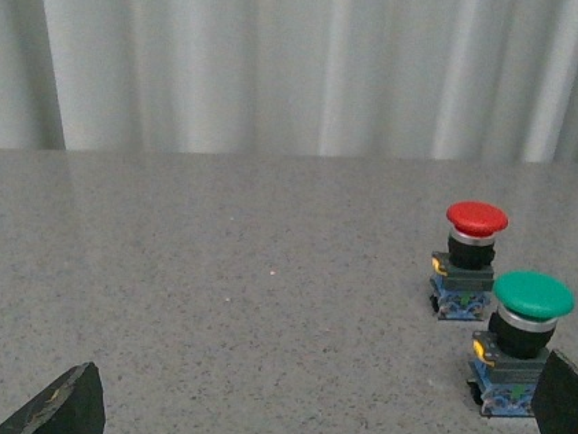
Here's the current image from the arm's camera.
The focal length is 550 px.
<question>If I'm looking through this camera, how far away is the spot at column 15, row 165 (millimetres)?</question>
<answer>Around 636 millimetres.</answer>
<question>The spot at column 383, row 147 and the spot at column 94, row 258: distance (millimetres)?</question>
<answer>Roughly 403 millimetres.</answer>
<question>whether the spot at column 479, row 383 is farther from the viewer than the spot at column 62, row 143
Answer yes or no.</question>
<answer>no</answer>
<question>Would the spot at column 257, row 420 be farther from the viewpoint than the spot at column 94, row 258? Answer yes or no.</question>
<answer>no</answer>
